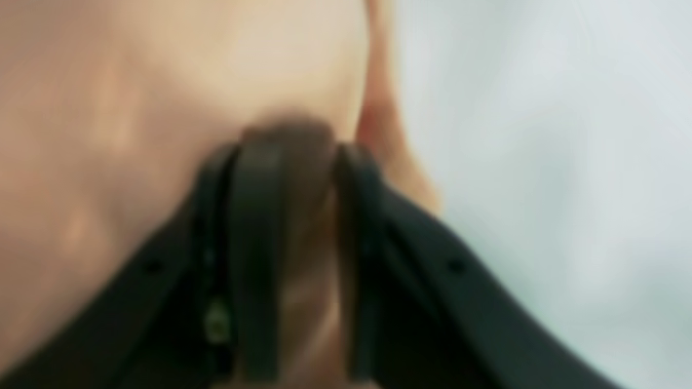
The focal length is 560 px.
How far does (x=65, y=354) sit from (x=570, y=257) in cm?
11.4

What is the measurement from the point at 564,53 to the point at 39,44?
5.00 inches

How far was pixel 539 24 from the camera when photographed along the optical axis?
15.0 cm

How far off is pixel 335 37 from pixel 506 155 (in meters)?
0.052

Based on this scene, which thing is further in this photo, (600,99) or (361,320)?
(600,99)

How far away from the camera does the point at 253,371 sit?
9.5cm

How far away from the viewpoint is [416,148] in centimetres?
14.2

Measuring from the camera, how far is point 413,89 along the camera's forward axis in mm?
146

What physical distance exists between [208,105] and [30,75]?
42mm

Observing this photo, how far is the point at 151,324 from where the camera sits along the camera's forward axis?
0.230 feet

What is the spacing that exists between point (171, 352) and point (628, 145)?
12.0 cm

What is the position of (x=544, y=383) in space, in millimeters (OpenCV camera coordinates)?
(21, 20, 62)

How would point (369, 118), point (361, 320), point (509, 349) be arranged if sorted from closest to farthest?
1. point (509, 349)
2. point (361, 320)
3. point (369, 118)

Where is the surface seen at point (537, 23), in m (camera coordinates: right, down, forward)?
(0.049, -0.044, 0.150)

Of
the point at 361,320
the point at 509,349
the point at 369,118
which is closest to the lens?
the point at 509,349

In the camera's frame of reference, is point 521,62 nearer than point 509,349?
No

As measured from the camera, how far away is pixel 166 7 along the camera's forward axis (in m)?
0.124

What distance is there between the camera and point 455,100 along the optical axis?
0.146 m

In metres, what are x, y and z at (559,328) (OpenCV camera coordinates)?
(0.049, 0.032, 0.135)

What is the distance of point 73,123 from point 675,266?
0.144 metres

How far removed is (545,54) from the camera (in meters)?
0.149

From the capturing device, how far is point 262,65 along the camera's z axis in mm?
124

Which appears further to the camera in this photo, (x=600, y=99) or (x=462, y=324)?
(x=600, y=99)
